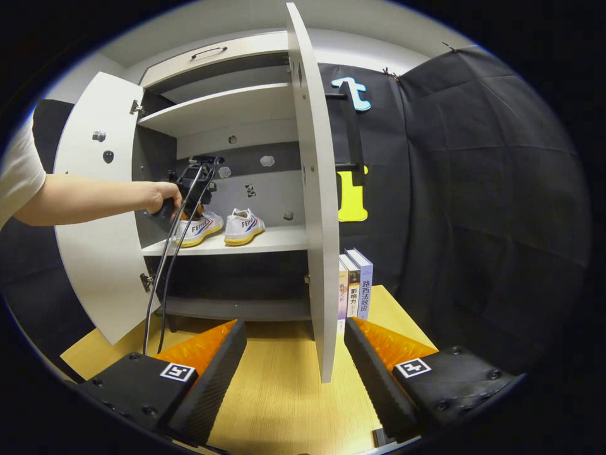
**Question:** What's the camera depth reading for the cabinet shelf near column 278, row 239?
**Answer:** 49.0 centimetres

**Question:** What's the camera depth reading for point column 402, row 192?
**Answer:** 89.6 centimetres

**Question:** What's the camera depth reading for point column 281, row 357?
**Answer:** 42.2 centimetres

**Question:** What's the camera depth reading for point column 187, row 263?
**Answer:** 70.8 centimetres

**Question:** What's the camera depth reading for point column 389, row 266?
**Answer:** 97.3 centimetres

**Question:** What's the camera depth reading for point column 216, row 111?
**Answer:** 47.5 centimetres

